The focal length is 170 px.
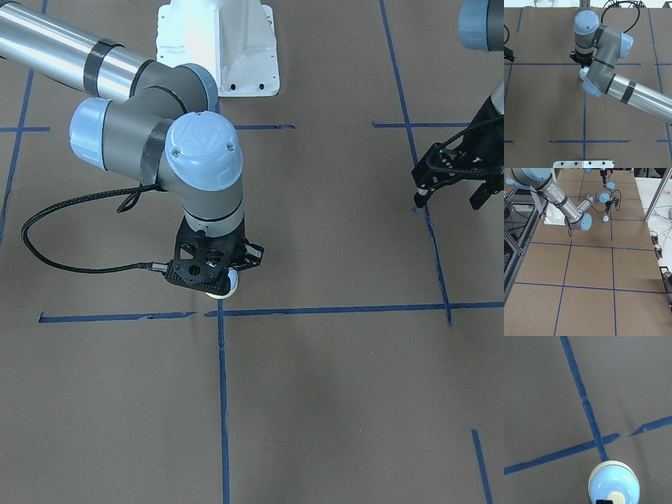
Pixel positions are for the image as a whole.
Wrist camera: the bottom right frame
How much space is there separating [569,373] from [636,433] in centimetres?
12.0

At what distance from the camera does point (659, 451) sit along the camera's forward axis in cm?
21.8

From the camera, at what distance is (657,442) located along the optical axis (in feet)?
0.716

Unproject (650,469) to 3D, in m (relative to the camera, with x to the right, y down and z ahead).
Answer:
(0.081, 0.065, 0.220)

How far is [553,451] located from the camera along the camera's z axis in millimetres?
231

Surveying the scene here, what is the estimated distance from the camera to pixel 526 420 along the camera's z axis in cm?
23.3

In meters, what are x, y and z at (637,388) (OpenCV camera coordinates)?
(0.065, -0.042, 0.219)

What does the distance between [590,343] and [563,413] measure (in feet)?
0.331

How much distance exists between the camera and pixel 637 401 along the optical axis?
0.220 metres

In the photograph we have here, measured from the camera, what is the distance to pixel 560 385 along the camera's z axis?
0.228 metres

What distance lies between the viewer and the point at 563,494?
0.230 metres

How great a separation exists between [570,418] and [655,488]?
14.5 centimetres

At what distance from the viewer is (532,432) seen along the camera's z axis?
23.3 cm

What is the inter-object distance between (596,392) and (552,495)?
0.503ft
